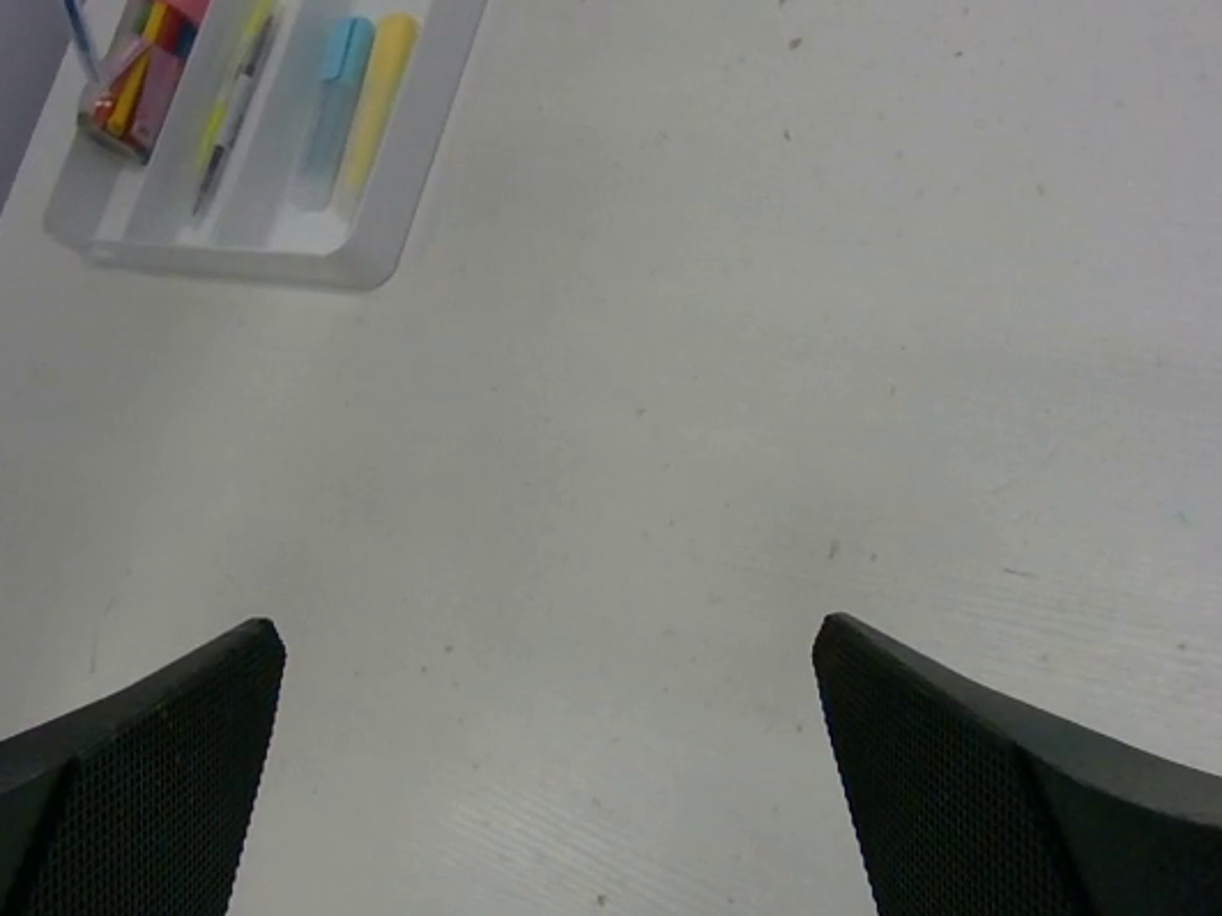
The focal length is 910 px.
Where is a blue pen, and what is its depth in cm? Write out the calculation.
Position in the image: (346, 54)
Edges: (308, 208), (356, 18)
Size in pixels = sqrt((356 - 308)^2 + (208 - 18)^2) = 196 px
True size ≈ 11.2 cm
Depth = focal length * true size / size in pixels = 910 * 11.2 / 196 = 52.0 cm
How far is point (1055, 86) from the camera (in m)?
0.35
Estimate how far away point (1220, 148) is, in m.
0.32
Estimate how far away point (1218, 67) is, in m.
0.32
